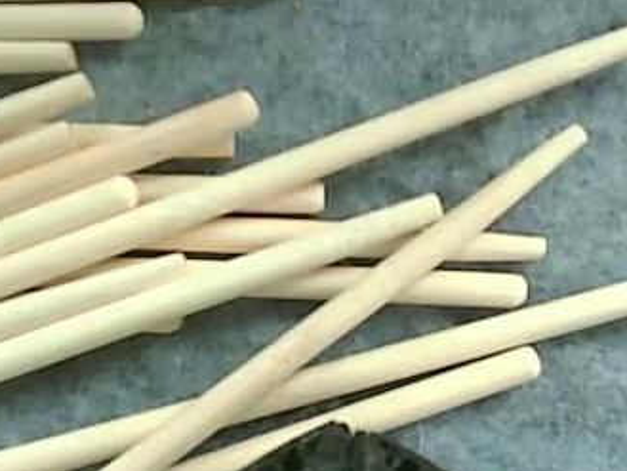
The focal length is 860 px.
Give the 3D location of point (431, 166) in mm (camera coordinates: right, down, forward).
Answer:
(20, -12, 146)

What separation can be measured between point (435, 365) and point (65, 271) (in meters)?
0.059

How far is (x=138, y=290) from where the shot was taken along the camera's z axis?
0.134 m

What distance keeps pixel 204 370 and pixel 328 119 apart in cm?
4.7

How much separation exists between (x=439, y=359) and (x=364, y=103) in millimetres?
46

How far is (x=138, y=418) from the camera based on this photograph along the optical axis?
0.135 meters

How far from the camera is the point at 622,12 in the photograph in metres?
0.153

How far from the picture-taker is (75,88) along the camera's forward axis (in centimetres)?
13.8

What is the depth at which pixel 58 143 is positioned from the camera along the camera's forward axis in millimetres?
137

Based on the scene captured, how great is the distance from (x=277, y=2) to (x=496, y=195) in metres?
0.051

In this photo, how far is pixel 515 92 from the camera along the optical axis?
14.3 cm

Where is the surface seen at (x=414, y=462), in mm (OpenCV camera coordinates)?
(13, 30, 111)

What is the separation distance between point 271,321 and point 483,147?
0.047 metres

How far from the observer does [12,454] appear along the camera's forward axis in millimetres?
133

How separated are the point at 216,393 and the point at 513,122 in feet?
0.224

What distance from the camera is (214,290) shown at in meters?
0.133

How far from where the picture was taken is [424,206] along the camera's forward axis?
13.5cm

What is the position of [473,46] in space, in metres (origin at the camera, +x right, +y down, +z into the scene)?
(0.028, -0.033, 0.151)
